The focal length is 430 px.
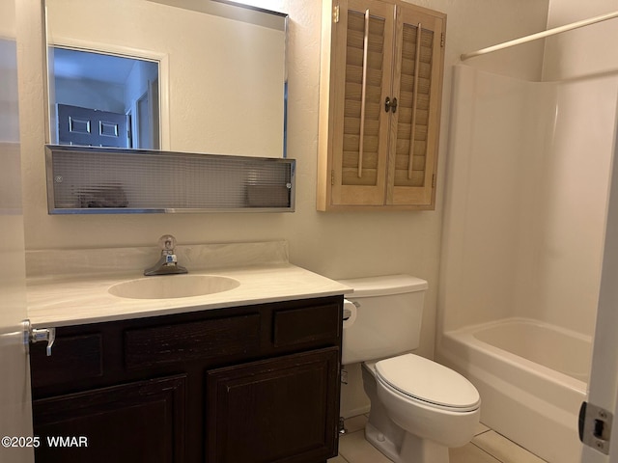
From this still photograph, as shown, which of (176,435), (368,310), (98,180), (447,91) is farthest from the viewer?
(447,91)

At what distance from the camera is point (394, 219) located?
2.27 m

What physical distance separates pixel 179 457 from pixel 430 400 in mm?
916

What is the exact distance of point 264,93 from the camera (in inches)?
71.7

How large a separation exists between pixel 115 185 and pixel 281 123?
726mm

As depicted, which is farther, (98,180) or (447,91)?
(447,91)

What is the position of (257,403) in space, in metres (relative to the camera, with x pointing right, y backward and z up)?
(-0.17, -1.44, -0.58)

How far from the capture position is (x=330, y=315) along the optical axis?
5.11 ft

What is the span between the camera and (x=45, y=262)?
4.97ft

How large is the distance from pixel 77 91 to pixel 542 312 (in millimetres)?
2768

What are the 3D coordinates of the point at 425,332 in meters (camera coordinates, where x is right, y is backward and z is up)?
(0.68, -2.48, -0.59)

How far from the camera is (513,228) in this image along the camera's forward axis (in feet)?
8.84

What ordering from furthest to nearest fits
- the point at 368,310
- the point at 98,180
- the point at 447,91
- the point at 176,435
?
the point at 447,91, the point at 368,310, the point at 98,180, the point at 176,435

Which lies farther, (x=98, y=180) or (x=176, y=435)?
(x=98, y=180)

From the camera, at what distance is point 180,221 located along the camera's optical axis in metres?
1.74

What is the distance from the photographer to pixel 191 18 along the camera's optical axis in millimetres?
1657

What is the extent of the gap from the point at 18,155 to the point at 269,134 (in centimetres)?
117

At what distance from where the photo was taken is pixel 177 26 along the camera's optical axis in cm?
163

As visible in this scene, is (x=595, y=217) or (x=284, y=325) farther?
(x=595, y=217)

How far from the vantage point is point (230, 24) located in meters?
1.73

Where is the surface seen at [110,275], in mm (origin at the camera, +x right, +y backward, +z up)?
(-748, -1605, -166)

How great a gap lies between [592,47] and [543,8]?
43 cm

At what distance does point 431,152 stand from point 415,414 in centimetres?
125
